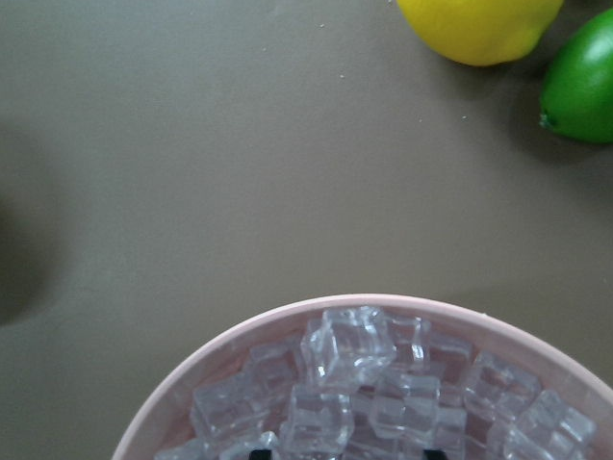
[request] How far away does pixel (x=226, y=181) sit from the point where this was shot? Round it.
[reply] 10 inches
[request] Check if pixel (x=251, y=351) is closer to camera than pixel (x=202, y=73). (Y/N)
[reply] Y
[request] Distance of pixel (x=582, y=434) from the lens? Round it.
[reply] 6 inches
